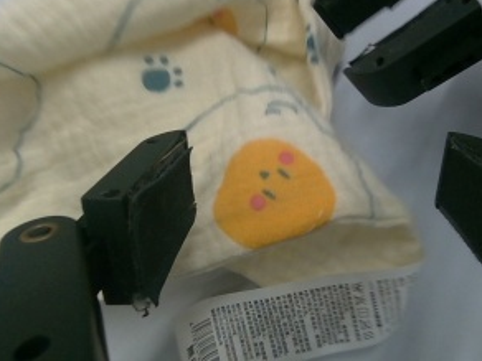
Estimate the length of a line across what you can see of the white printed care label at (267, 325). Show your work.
Actual size: about 9.0 cm
Edge pixels: (177, 340), (405, 304)
Apparent size = sqrt((405 - 177)^2 + (340 - 304)^2) = 231 px
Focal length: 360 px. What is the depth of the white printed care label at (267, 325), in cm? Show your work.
Depth = focal length * actual size / apparent size = 360 * 9.0 / 231 = 14.0 cm
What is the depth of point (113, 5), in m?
0.121
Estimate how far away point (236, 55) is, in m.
0.138
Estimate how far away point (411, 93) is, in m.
0.116
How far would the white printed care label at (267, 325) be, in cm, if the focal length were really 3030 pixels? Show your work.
Depth = focal length * actual size / apparent size = 3030 * 9.0 / 231 = 118.1 cm
